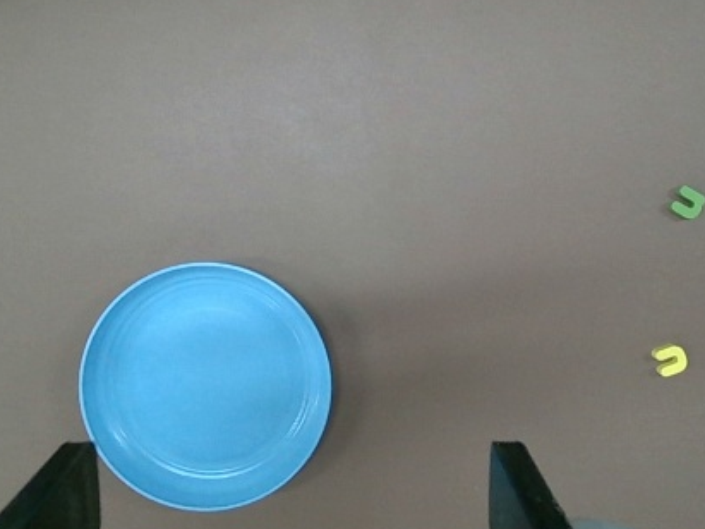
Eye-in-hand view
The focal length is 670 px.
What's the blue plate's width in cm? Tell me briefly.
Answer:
About 19.7 cm across.
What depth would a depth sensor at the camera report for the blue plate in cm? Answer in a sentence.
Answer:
The camera is 53.9 cm from the blue plate.
